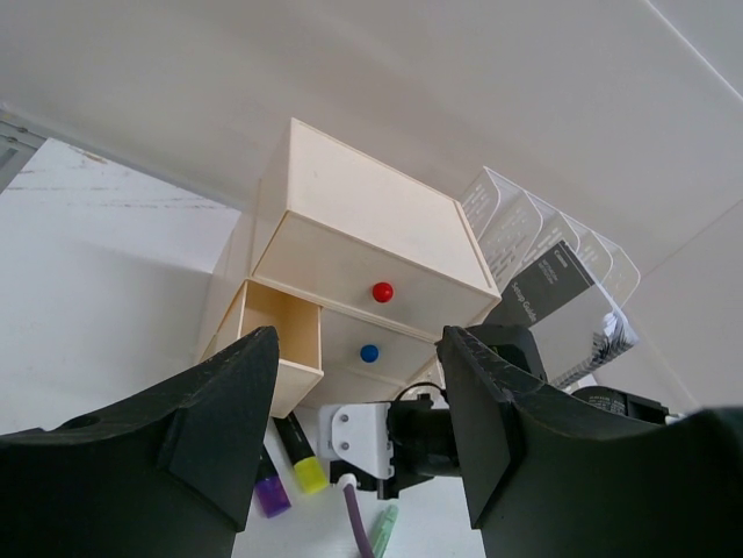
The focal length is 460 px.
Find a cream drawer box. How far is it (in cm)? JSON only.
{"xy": [346, 226], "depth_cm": 37.8}
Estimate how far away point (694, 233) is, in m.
0.911
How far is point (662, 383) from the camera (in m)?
0.896
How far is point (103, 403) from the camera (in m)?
0.411
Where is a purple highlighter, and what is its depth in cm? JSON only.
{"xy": [269, 491], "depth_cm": 42.5}
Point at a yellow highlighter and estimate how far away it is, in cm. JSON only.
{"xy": [308, 470], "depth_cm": 46.3}
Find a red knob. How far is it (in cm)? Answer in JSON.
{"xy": [383, 291], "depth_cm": 41.1}
